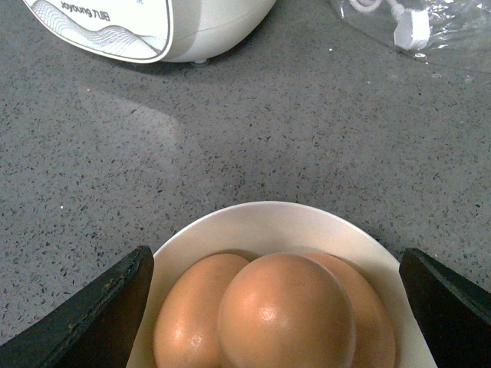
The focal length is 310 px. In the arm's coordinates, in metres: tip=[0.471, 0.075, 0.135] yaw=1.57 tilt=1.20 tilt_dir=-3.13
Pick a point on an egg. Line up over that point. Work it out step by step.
Egg: pixel (285, 312)
Where the gripper would land: (265, 318)
Gap right in the image ≈ 0.003 m
Gap up in the image ≈ -0.022 m
Image right, in the arm's axes = (cos(yaw), sin(yaw)) = (cos(1.57), sin(1.57)) = (0.001, 1.000)
Image up, in the arm's axes = (-sin(yaw), cos(yaw)) = (-1.000, 0.001)
Move = gap right × image right + gap up × image up = 0.003 × (0.001, 1.000) + (-0.022) × (-1.000, 0.001) = (0.022, 0.003) m
Goal = tip + move = (0.471, 0.075) + (0.022, 0.003) = (0.493, 0.078) m
Distance to move = √(0.022² + 0.003²) = 0.022 m
Lined up already (within 0.02 m)? 0.022 ≥ 0.02, so no
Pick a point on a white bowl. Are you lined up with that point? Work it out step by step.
White bowl: pixel (251, 230)
Where the gripper would land: (265, 318)
Gap right in the image ≈ -0.006 m
Gap up in the image ≈ 0.027 m
Image right, in the arm's axes = (cos(yaw), sin(yaw)) = (cos(1.57), sin(1.57)) = (0.001, 1.000)
Image up, in the arm's axes = (-sin(yaw), cos(yaw)) = (-1.000, 0.001)
Move = gap right × image right + gap up × image up = -0.006 × (0.001, 1.000) + 0.027 × (-1.000, 0.001) = (-0.027, -0.006) m
Goal = tip + move = (0.471, 0.075) + (-0.027, -0.006) = (0.444, 0.069) m
Distance to move = √((-0.027)² + (-0.006)²) = 0.028 m
Lined up (within 0.02 m)? 0.028 ≥ 0.02, so no
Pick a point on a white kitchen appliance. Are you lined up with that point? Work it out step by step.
White kitchen appliance: pixel (135, 31)
Where the gripper would land: (265, 318)
Gap right in the image ≈ -0.088 m
Gap up in the image ≈ 0.177 m
Image right, in the arm's axes = (cos(yaw), sin(yaw)) = (cos(1.57), sin(1.57)) = (0.001, 1.000)
Image up, in the arm's axes = (-sin(yaw), cos(yaw)) = (-1.000, 0.001)
Move = gap right × image right + gap up × image up = -0.088 × (0.001, 1.000) + 0.177 × (-1.000, 0.001) = (-0.177, -0.088) m
Goal = tip + move = (0.471, 0.075) + (-0.177, -0.088) = (0.294, -0.013) m
Distance to move = √((-0.177)² + (-0.088)²) = 0.198 m
Lined up (within 0.02 m)? 0.198 ≥ 0.02, so no
